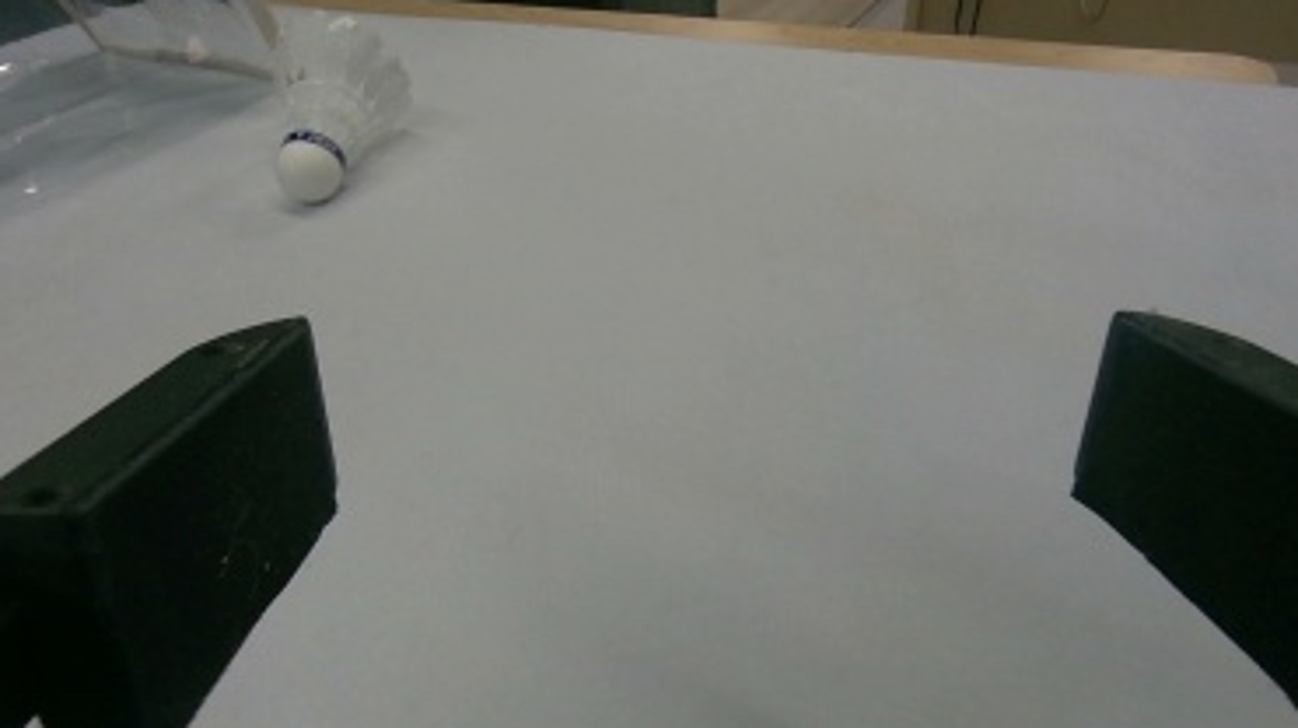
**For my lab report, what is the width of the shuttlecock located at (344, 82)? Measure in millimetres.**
Just about 52 millimetres.

